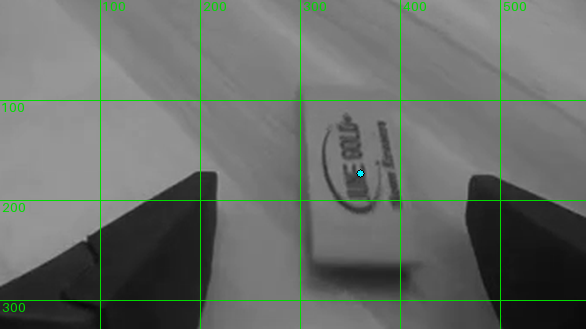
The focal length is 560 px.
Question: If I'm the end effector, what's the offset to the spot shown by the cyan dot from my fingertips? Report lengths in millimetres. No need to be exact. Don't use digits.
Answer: right one millimetre, up ten millimetres, back eleven millimetres

